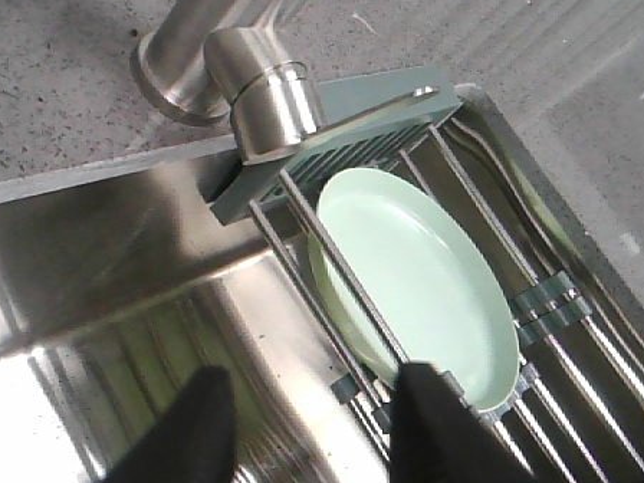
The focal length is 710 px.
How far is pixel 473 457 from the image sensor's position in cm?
8.6

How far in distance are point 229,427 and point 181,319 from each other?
401 mm

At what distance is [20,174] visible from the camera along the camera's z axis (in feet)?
0.896

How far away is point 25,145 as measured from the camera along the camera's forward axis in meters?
0.281

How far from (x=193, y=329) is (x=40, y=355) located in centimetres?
10.3

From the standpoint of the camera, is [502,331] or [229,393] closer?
[229,393]

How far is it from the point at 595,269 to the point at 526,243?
0.180 ft

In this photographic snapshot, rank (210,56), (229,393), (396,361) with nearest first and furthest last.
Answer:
(229,393), (210,56), (396,361)

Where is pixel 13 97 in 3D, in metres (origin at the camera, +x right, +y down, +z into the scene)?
(-0.127, -0.059, 0.290)

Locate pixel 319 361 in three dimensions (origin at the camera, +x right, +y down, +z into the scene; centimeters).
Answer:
(-0.2, 9.2, 54.1)

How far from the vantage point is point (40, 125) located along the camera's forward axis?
29.0 centimetres

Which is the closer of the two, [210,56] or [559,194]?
[210,56]

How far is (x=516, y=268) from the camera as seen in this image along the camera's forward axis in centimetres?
52.6

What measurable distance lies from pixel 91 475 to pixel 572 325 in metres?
0.340

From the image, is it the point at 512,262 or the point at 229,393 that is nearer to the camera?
the point at 229,393

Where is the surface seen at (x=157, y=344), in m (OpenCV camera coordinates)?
(-0.111, 0.069, 0.475)

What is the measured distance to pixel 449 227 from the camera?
1.721 ft

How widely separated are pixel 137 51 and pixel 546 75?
45.2 cm

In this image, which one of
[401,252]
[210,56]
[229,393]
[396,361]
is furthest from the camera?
[401,252]

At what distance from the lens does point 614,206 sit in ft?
1.992

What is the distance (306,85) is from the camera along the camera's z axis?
299 mm

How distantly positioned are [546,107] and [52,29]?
1.461 ft

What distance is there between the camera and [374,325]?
1.286 feet
